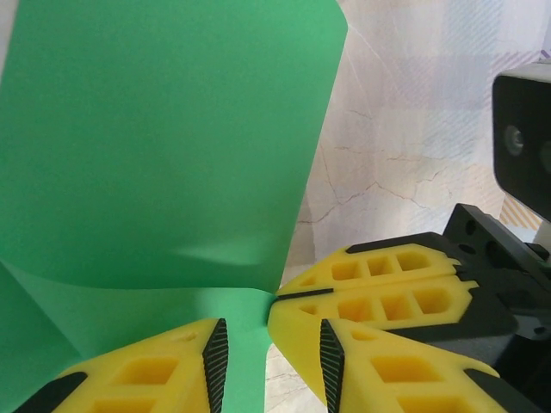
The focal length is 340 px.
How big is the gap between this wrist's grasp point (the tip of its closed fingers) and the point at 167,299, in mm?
34

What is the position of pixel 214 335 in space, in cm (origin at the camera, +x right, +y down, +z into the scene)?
(-1.3, 3.0, 7.8)

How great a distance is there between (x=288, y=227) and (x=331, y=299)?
38mm

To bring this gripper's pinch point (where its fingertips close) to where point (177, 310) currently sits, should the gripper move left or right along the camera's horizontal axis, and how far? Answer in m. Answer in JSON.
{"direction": "left", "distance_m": 0.029}

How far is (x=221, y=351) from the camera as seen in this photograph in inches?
3.38

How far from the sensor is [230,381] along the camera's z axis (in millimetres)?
128

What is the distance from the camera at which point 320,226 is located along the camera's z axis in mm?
157

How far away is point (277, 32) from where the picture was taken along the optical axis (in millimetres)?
112

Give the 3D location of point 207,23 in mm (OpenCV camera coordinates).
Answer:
(-18, -51, 93)

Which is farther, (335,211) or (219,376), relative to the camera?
(335,211)

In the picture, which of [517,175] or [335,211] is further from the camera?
[335,211]

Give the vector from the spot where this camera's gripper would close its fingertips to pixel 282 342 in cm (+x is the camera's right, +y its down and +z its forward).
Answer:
(0.3, 1.1, 2.3)

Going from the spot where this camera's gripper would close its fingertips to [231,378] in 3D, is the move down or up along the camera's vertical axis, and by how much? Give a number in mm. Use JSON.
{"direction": "down", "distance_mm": 30}

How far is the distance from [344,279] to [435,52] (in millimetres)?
160

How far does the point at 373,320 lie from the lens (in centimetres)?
10.1

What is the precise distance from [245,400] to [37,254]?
0.105 m

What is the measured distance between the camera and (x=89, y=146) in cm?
7.9

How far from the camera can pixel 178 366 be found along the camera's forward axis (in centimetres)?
6.6

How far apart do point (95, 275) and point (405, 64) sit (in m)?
0.178

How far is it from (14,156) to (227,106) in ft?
0.187

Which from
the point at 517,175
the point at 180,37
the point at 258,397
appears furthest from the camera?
the point at 258,397

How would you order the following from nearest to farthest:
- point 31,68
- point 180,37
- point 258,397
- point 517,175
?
point 31,68
point 180,37
point 517,175
point 258,397

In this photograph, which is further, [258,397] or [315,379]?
[258,397]

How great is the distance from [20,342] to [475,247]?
0.497ft

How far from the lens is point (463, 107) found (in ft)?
0.871

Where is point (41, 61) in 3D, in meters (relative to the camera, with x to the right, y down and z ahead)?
(-0.047, -0.030, 0.069)

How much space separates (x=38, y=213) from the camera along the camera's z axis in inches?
2.93
